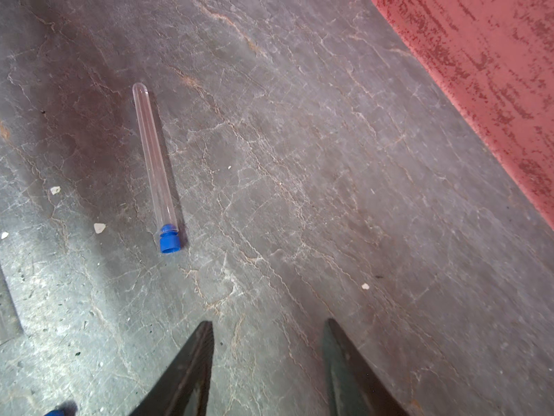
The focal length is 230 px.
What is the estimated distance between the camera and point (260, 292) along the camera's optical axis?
204 mm

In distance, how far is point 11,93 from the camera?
7.92 inches

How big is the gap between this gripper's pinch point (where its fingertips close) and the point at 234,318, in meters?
0.107

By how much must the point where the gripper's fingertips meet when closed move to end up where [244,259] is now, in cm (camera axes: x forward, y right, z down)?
(11.3, -2.5, -0.7)

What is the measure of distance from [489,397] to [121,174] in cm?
38.5

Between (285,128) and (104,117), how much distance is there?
18.5 centimetres

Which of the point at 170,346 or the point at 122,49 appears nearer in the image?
the point at 170,346

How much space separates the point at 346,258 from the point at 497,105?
31.8 centimetres

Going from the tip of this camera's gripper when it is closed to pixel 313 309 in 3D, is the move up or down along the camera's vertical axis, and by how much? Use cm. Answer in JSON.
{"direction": "down", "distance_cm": 3.4}

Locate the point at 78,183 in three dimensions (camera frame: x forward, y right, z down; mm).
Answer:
(192, -172, -19)

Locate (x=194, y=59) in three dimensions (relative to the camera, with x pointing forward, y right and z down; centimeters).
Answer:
(26.7, -9.7, -16.3)

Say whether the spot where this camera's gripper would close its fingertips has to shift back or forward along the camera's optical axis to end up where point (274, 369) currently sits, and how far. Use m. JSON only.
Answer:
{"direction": "forward", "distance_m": 0.092}

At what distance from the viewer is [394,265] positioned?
24.6 centimetres

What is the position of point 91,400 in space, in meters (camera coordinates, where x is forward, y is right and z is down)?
(0.153, -0.125, 0.121)

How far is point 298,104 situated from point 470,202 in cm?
24.1

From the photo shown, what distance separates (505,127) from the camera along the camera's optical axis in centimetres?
34.3

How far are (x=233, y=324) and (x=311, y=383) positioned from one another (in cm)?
7.7

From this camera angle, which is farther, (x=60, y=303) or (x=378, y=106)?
(x=378, y=106)

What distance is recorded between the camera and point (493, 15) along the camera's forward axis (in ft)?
1.010

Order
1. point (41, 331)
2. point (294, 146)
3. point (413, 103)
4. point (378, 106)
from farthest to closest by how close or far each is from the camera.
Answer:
1. point (413, 103)
2. point (378, 106)
3. point (294, 146)
4. point (41, 331)

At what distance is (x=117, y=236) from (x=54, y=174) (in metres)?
0.076

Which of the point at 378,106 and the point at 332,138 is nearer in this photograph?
the point at 332,138

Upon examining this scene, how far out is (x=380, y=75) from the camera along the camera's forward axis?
0.342m

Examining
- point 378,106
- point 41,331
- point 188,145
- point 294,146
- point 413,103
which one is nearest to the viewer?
point 41,331

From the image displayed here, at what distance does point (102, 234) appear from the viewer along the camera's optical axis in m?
0.185

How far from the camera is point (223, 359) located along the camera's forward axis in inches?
7.10

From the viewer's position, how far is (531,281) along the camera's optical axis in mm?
284
